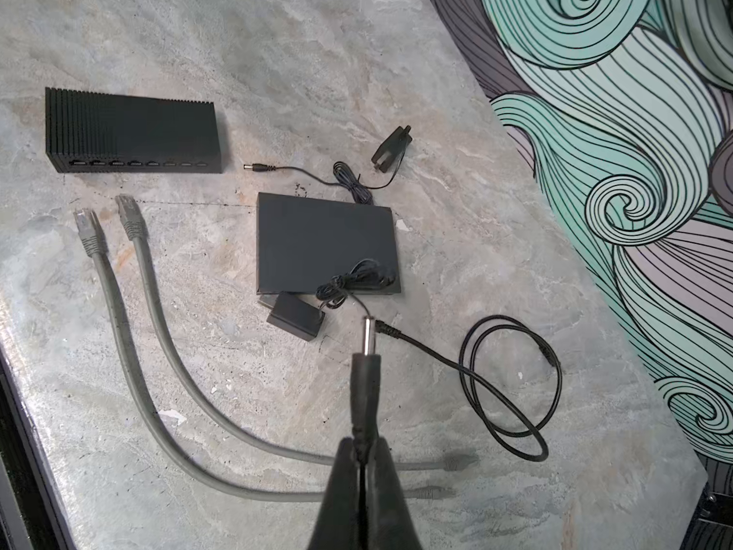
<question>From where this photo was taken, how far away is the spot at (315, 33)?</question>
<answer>Close to 0.474 m.</answer>
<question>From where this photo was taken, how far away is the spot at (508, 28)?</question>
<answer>Close to 0.560 m.</answer>
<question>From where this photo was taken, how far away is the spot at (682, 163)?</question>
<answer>Close to 0.457 m.</answer>
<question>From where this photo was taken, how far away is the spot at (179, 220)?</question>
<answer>Close to 0.328 m.</answer>
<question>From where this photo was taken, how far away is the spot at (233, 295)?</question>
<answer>Close to 0.329 m.</answer>
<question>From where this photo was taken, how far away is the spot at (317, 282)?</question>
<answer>Close to 0.342 m.</answer>
